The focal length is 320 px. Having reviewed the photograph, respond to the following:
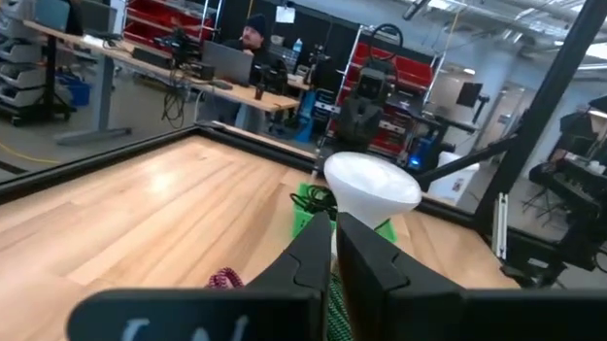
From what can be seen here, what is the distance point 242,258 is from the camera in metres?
0.390

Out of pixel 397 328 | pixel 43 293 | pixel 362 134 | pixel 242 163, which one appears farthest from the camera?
pixel 242 163

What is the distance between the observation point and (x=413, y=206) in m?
0.271

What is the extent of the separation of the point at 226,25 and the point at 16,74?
3.080 m

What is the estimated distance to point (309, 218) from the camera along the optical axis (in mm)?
434

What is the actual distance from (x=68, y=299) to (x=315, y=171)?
0.550 m

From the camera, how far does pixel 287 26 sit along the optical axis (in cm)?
481.0

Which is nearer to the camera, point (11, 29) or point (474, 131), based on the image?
point (11, 29)

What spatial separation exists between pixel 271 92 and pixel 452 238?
2131mm

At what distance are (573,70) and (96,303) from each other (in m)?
0.852

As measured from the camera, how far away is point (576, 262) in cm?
74.2

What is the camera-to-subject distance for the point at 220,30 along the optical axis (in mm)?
4858

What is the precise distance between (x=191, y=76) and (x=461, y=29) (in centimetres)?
377.0

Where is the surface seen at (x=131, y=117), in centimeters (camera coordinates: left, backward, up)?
(181.3, -332.2, 56.4)

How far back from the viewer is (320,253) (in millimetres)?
74

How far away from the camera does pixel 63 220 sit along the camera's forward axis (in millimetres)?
357

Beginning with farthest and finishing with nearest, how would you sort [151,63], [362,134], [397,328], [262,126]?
1. [262,126]
2. [151,63]
3. [362,134]
4. [397,328]

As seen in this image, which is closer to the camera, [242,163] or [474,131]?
[242,163]

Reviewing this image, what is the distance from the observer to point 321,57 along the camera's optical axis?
4.742 m

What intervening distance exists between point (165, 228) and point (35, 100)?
2959 mm

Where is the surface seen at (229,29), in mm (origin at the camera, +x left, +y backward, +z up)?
(1140, -4874, 2176)

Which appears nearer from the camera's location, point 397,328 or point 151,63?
point 397,328

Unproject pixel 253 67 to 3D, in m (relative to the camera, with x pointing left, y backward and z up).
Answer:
(0.387, -2.470, 0.805)
